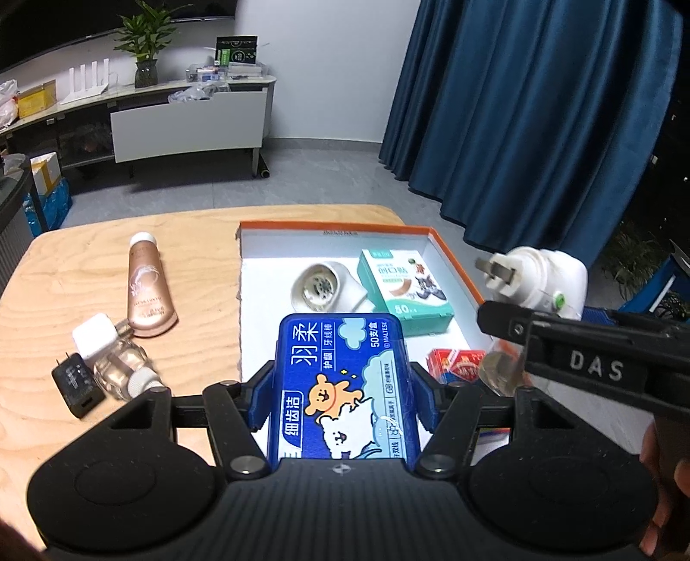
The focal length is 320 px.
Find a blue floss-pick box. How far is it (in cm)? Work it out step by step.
Position in the image: (340, 379)
Opposite edges: (274, 391), (411, 387)
Span in the image = √((411 - 274)² + (391 - 387)²) = 137 px
Real span ≈ 5.6 cm
Distance from the camera = focal length · real span / span in the image = 320 · 5.6 / 137 = 13.1 cm
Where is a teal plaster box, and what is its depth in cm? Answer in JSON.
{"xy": [405, 293], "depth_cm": 30.3}
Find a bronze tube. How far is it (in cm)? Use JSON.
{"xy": [146, 289], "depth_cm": 26.5}
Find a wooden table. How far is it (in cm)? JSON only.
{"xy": [77, 267], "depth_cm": 28.7}
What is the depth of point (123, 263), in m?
0.309
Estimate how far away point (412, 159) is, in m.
1.512
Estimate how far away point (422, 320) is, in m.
0.290
